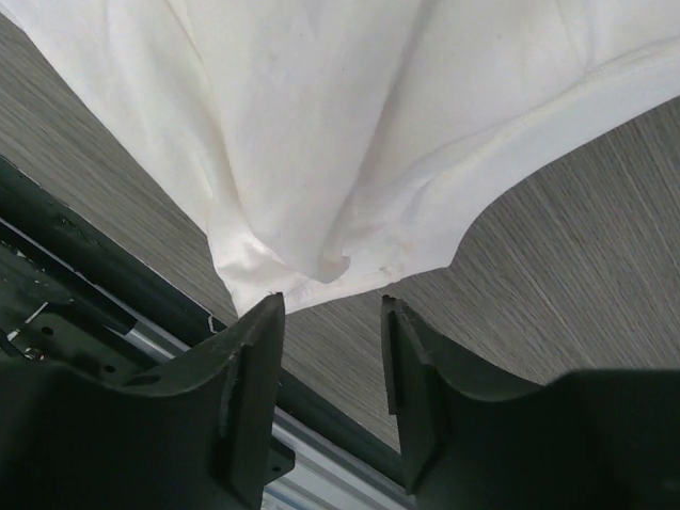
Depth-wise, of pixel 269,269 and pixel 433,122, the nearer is pixel 433,122.
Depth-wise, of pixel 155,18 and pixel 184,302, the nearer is pixel 155,18.
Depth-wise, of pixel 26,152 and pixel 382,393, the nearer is pixel 26,152.
